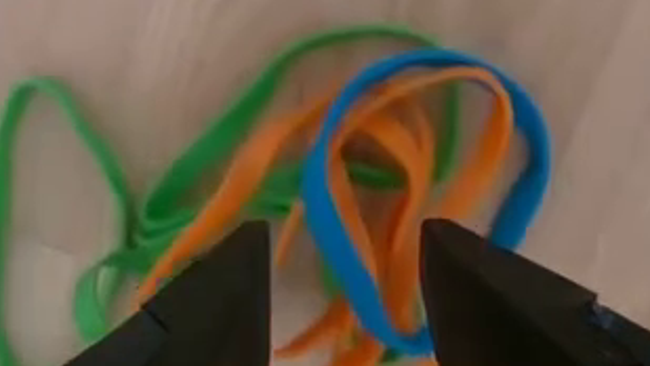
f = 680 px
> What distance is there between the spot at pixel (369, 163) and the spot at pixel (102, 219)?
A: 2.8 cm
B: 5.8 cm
B
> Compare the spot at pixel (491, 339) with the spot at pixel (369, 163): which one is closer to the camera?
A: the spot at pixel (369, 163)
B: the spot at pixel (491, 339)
B
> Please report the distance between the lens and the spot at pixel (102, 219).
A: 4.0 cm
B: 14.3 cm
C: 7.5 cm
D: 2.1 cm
B
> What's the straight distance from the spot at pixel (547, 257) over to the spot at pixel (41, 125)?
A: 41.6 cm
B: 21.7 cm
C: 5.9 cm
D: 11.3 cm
D
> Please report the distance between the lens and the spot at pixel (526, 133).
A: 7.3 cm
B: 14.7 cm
B
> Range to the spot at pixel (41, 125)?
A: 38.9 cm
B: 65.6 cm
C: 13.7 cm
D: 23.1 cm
C
